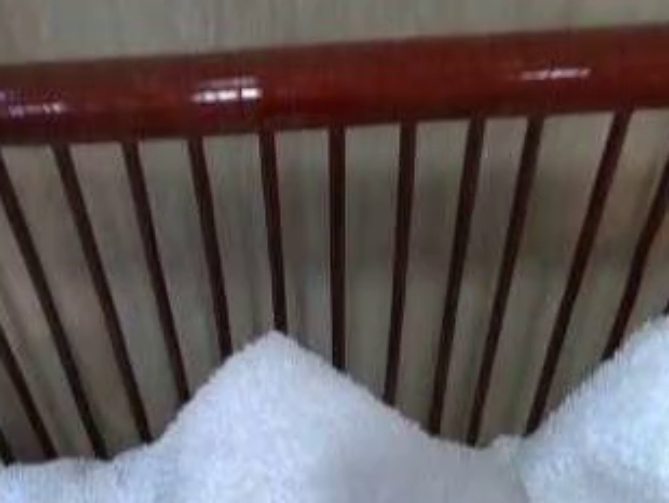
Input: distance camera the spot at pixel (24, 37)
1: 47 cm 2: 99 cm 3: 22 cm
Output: 3
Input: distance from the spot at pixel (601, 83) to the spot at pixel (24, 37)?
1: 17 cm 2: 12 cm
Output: 1
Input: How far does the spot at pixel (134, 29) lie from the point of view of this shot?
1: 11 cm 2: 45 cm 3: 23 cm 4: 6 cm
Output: 3
